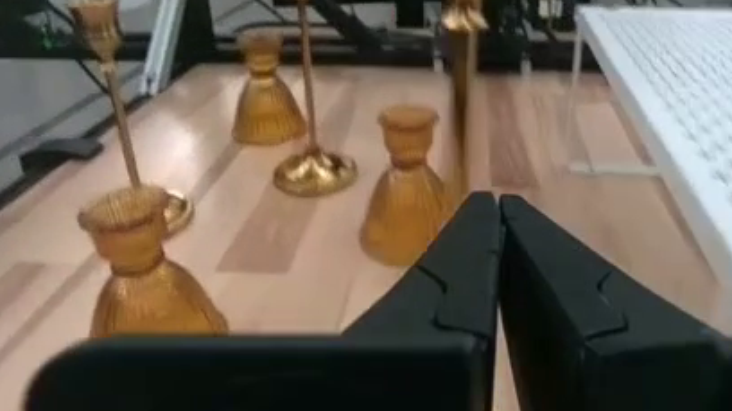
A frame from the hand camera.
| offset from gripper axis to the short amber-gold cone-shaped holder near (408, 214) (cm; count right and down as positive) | [-3.3, 13.2] |
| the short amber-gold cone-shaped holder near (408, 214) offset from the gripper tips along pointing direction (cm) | 23.2 |
